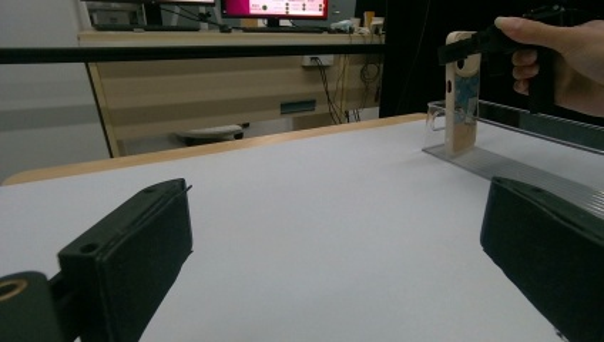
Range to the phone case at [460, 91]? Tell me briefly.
I'd estimate 17.0 in.

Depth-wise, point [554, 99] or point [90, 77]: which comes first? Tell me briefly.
Point [554, 99] sits closer.

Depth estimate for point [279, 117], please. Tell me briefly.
About 65.1 in.

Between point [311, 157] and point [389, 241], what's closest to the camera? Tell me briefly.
That's point [389, 241].

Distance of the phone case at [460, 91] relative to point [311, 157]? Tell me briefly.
Estimated: 9.0 in.

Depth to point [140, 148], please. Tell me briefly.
77.4 in, roughly.

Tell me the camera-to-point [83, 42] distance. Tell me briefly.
Somewhere near 44.0 in.

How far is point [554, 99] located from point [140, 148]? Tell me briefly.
I'd say 82.3 in.

